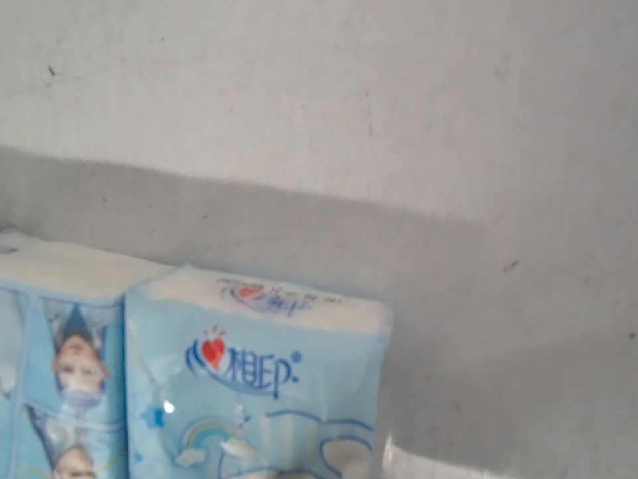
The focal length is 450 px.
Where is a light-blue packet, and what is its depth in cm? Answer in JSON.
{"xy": [250, 359], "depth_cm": 8.3}
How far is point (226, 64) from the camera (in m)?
0.097
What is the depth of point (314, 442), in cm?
8.3
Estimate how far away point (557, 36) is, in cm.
8.1
